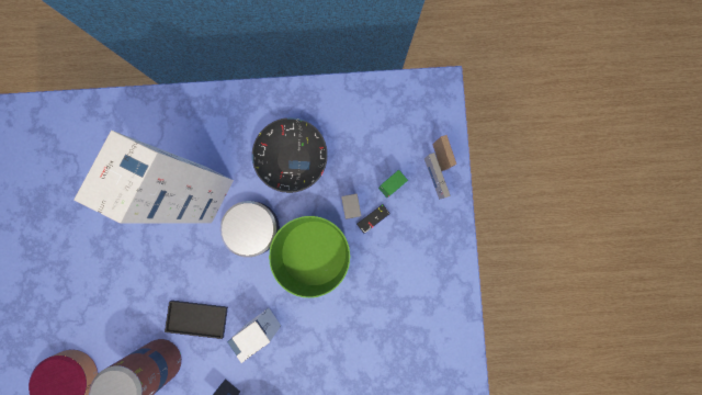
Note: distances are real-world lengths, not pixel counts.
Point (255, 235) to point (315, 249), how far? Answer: 9 cm
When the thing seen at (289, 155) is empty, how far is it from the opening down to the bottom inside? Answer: 4 cm
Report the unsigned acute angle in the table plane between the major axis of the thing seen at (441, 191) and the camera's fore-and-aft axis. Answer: 18 deg
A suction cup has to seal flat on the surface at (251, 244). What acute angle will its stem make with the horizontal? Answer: 90 deg
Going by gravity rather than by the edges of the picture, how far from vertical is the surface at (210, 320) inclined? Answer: 90 deg
